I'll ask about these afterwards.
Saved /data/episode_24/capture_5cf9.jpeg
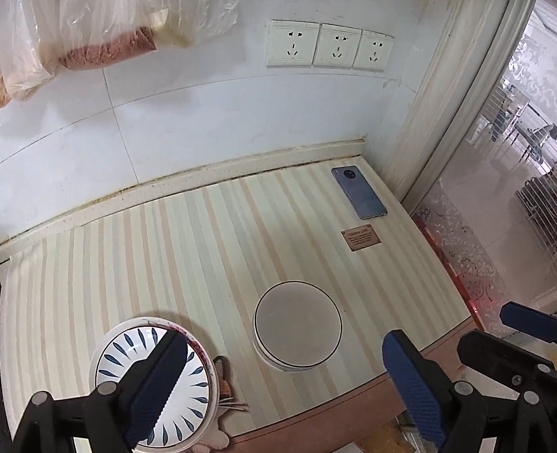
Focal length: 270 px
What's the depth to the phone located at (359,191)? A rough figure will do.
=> roughly 592 mm
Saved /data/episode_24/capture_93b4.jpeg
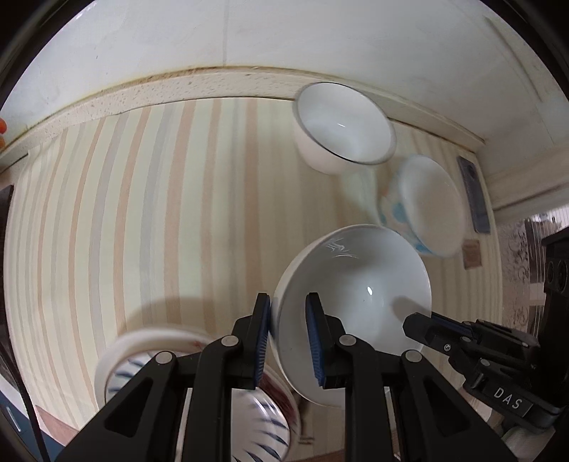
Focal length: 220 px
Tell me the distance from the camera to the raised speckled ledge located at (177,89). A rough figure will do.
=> roughly 201 mm
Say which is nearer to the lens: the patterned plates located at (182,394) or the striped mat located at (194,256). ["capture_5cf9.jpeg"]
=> the patterned plates
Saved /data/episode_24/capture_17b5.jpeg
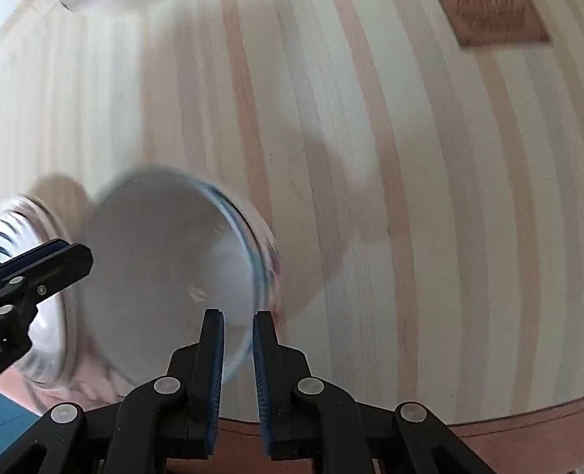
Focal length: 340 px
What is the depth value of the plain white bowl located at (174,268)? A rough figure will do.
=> roughly 173 mm
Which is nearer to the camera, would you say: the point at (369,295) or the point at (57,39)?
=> the point at (369,295)
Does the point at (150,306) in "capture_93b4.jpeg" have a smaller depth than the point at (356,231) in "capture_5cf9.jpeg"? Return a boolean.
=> true
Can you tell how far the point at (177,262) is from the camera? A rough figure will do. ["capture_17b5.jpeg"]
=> roughly 174 mm
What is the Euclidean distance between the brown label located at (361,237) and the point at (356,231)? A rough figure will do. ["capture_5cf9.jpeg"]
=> roughly 17 mm
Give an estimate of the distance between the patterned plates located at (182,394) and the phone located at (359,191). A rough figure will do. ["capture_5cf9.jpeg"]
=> roughly 532 mm
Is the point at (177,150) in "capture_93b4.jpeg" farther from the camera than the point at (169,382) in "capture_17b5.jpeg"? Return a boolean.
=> true
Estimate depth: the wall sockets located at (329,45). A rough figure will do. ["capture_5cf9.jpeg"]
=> roughly 403 mm
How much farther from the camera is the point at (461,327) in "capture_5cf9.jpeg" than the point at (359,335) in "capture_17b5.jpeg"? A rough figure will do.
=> 227 mm
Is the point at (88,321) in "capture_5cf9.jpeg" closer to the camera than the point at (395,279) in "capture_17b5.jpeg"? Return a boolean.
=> false
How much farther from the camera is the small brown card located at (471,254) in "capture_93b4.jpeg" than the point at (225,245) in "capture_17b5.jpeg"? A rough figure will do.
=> 104 mm
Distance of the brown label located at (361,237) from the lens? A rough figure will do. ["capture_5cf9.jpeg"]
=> roughly 522 mm
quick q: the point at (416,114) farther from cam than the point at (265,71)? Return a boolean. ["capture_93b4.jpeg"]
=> true
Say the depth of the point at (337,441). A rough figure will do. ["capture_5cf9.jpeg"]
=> roughly 298 mm
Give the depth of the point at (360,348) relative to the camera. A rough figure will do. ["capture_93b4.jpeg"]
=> roughly 71 mm
